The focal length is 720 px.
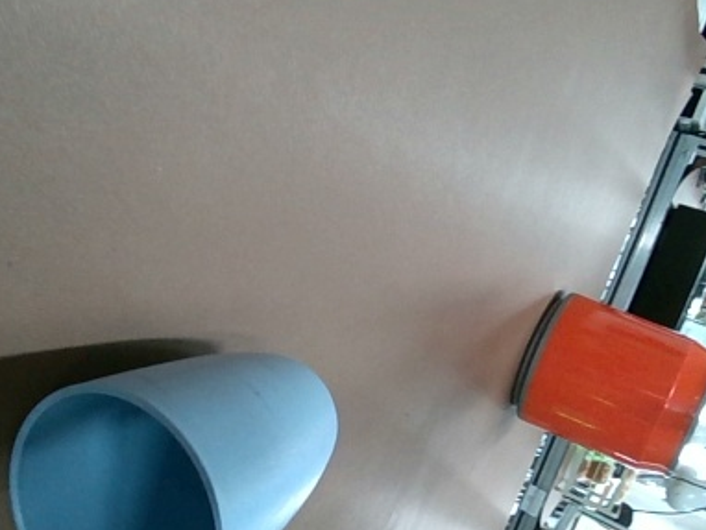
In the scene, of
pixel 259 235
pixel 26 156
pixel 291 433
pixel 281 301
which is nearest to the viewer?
pixel 26 156

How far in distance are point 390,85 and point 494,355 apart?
1.470ft

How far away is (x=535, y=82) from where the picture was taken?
532 millimetres

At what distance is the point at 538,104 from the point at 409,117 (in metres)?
0.22

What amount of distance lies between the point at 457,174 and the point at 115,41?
0.950 feet

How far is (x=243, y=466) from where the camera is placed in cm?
20.5

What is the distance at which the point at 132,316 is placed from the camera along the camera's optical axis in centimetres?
24.2

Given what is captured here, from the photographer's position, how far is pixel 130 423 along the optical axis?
0.806ft

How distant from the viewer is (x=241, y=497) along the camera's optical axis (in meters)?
0.20

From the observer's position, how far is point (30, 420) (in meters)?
0.20

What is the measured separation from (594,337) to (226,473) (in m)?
0.72

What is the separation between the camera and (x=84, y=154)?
0.20 m

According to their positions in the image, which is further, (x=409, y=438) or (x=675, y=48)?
(x=675, y=48)

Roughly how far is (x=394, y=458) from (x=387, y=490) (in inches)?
1.34

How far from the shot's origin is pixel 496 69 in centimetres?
45.7

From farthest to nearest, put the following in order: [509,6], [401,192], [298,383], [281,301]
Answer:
[509,6] > [401,192] > [281,301] > [298,383]

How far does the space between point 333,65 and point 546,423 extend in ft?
2.26

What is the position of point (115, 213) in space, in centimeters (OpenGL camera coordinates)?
(-7.3, 1.6, -22.1)

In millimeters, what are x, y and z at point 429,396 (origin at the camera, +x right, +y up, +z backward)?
(63, -108, -581)

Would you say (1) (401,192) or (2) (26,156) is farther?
(1) (401,192)

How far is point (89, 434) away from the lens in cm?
23.2

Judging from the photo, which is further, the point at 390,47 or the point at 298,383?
the point at 390,47

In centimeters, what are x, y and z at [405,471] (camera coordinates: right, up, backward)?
(4.5, -17.8, -60.2)
